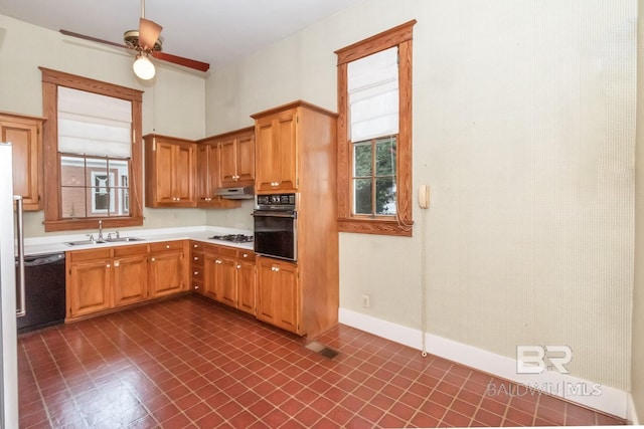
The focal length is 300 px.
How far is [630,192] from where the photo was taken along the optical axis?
192 centimetres

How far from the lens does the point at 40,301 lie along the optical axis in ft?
10.8

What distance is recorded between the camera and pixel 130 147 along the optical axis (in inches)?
179

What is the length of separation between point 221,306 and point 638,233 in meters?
4.10

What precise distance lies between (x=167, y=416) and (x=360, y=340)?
5.84ft

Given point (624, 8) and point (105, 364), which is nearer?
point (624, 8)

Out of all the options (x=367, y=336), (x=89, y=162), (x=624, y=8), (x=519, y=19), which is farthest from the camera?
(x=89, y=162)

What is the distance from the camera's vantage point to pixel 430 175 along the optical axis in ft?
9.09

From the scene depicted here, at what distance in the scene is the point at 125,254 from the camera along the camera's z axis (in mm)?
3873

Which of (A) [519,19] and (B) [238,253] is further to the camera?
(B) [238,253]

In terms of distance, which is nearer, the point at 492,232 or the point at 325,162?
the point at 492,232

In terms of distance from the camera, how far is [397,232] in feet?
9.75

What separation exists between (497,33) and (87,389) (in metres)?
4.16

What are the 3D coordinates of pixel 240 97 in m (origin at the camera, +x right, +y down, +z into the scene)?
(-1.25, -1.80, 4.68)

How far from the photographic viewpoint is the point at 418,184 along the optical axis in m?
2.85

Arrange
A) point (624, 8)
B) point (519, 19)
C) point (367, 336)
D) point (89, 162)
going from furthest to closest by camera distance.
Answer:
point (89, 162) > point (367, 336) > point (519, 19) > point (624, 8)

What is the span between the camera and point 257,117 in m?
3.40

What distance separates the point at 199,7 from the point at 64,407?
3811 millimetres

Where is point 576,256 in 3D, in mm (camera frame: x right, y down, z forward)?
(1764, 293, 2102)

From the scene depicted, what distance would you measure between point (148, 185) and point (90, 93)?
1402 millimetres

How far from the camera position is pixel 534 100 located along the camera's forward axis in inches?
87.8

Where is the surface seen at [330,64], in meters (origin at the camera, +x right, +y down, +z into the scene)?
(0.10, -1.72, 3.48)

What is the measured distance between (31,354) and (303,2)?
4341 mm
